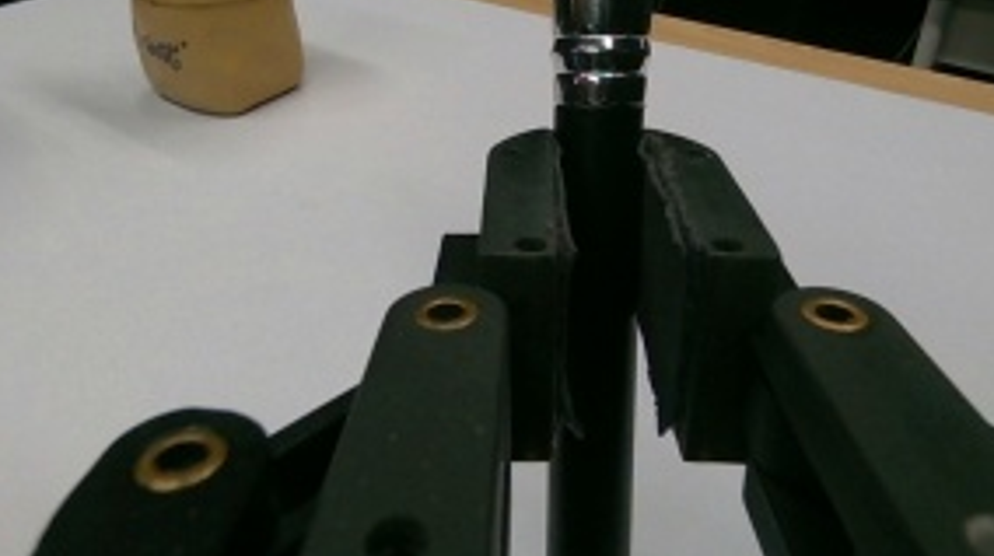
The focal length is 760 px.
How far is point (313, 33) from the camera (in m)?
0.472
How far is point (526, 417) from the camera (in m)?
0.071
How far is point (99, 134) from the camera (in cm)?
35.9
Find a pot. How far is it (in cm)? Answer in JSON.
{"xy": [218, 12], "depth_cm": 35.1}
